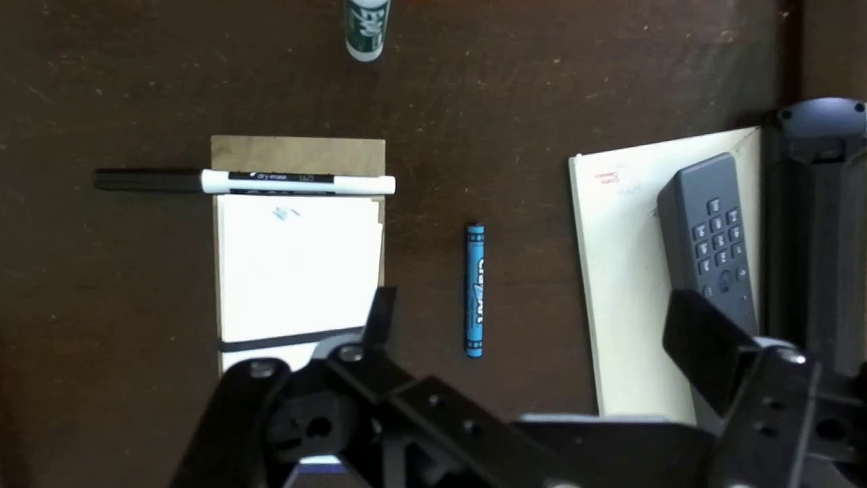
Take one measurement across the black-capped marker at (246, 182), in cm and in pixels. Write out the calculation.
Physical size ≈ 13.5 cm
Edge pixels: (93, 177), (394, 188)
Size in pixels = √((394 − 93)² + (188 − 177)²) = 301 px
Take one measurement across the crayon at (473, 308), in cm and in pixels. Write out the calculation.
Physical size ≈ 7.5 cm
Edge pixels: (473, 358), (475, 224)
Size in pixels = √((475 − 473)² + (358 − 224)²) = 134 px
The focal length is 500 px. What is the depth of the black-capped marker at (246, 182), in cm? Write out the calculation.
Distance from the camera = focal length × physical size ÷ size in pixels = 500 × 13.5 ÷ 301 = 22.4 cm
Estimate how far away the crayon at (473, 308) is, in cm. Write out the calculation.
Distance from the camera = focal length × physical size ÷ size in pixels = 500 × 7.5 ÷ 134 = 28.0 cm
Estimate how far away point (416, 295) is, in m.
0.273
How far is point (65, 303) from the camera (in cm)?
24.5
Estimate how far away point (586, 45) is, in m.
0.268
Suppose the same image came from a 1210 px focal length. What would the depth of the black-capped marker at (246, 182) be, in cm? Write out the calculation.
Distance from the camera = focal length × physical size ÷ size in pixels = 1210 × 13.5 ÷ 301 = 54.3 cm
